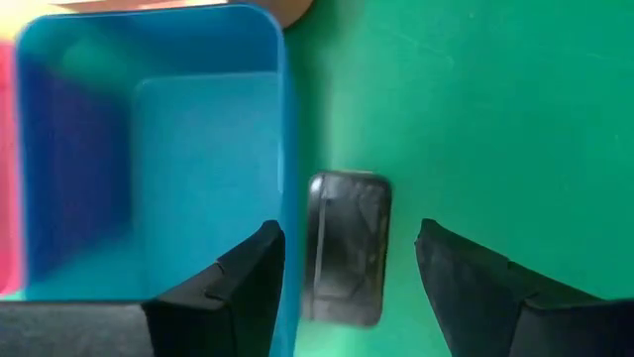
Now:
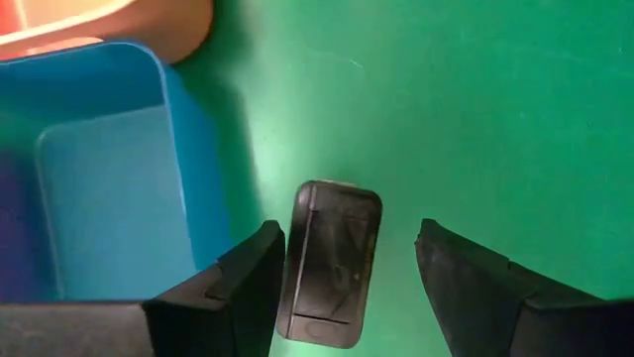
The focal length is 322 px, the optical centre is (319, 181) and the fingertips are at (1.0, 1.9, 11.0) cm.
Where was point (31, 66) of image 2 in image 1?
[151, 18]
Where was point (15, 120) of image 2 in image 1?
[124, 67]
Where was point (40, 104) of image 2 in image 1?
[149, 55]
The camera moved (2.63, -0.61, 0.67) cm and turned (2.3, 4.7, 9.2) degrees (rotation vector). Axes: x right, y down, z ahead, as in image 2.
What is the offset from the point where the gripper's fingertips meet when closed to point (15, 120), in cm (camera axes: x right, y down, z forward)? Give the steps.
Same point in image 1: (124, 67)
Lens distortion: small
Without the rotation = (124, 67) rotated by (-2.3, -4.7, -9.2) degrees = (73, 111)
Disparity in x = 73 - 15 = 58 px
Pixels from centre = 73 - 319 = -246 px
Depth = (focal length · move right - pixels from centre · move ahead) / disparity = (322 · 2.63 - (-246) · 0.67) / 58 = (846.86 - (-164.82)) / 58 = 1011.68 / 58 = 17.4 cm
Right of the camera ≈ -16.7 cm
Down from the camera ≈ -3.4 cm
From the fingertips = (right, down, depth) - fingertips = (-16.7, -3.4, 17.4) - (1.0, 1.9, 11.0) = (-17.7, -5.3, 6.4) cm
Between the fingers? no
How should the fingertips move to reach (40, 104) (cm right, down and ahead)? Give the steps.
Same point in image 1: (149, 55)
Lens distortion: small
Without the rotation = (149, 55) rotated by (-2.3, -4.7, -9.2) degrees = (98, 95)
Disparity in x = 98 - 40 = 58 px
Pixels from centre = 98 - 319 = -221 px
Depth = (focal length · move right - pixels from centre · move ahead) / disparity = (322 · 2.63 - (-221) · 0.67) / 58 = (846.86 - (-148.07)) / 58 = 994.93 / 58 = 17.2 cm
Right of the camera ≈ -15.2 cm
Down from the camera ≈ -4.2 cm
From the fingertips = (right, down, depth) - fingertips = (-15.2, -4.2, 17.2) - (1.0, 1.9, 11.0) = (-16.2, -6.1, 6.2) cm
Between the fingers? no
